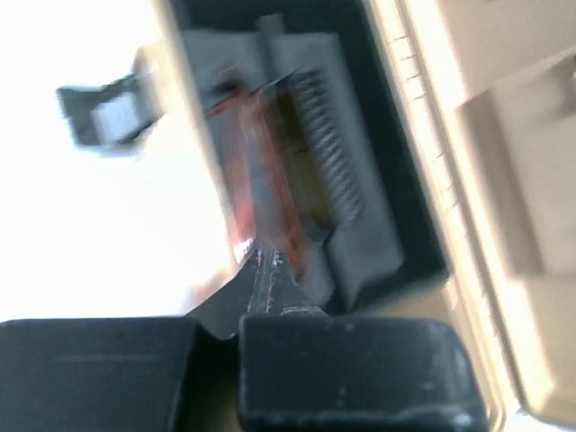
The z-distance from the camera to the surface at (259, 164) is 0.294 m.
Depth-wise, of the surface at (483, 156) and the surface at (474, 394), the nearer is the surface at (474, 394).
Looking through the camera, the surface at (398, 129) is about 0.331 m away.
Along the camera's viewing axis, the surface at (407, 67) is 0.332 m out.
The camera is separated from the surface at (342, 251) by 0.320 m.
